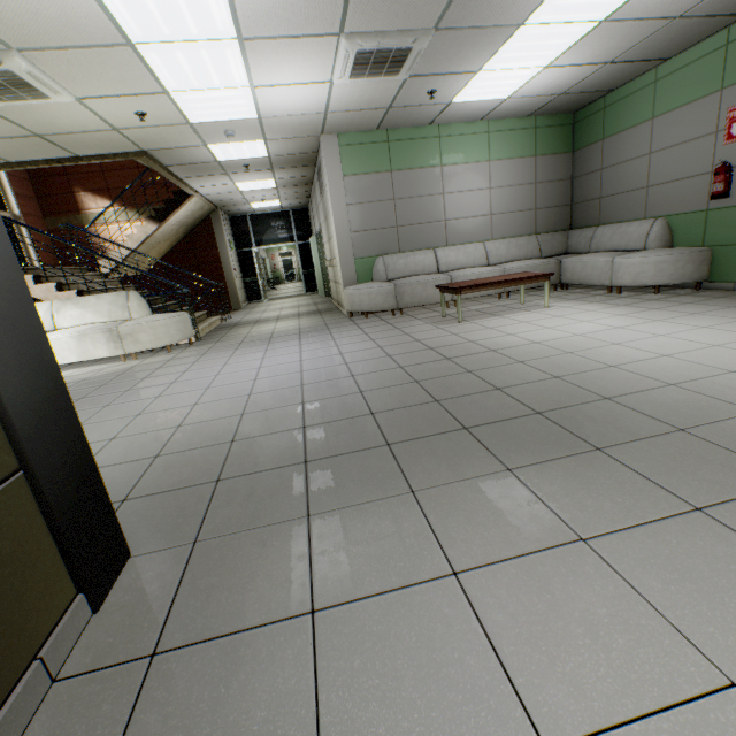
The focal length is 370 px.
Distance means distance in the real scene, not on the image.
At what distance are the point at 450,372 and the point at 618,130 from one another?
6.33 meters

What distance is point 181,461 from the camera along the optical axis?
93.5 inches

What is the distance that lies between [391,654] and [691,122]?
25.0ft

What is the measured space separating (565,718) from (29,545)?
1.55 m

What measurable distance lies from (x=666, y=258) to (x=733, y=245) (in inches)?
29.0

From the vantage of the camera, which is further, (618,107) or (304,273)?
(304,273)

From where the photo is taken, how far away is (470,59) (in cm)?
461

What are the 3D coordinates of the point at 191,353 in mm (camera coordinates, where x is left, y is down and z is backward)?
(2850, -232, -5941)

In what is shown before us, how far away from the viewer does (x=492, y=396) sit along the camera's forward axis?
107 inches

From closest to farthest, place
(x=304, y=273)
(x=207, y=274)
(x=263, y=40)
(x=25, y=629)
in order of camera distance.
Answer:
1. (x=25, y=629)
2. (x=263, y=40)
3. (x=207, y=274)
4. (x=304, y=273)

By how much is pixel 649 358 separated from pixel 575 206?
6034 mm

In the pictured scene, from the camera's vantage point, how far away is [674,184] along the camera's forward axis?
568cm

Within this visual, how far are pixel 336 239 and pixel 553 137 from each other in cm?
483

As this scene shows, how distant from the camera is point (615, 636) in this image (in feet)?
3.36

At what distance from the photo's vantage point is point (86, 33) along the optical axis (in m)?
3.24

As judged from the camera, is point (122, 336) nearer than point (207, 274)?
Yes

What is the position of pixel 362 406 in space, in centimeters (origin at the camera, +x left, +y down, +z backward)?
(4, 30, -287)

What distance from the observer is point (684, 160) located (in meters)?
5.47

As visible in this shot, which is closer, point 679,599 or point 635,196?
point 679,599

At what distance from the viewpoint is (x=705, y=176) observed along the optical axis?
5.24 m

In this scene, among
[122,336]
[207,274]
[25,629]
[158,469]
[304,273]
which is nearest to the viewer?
[25,629]

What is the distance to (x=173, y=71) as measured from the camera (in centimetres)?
400

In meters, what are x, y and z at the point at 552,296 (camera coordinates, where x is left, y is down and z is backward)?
(-3.36, -1.31, -6.70)
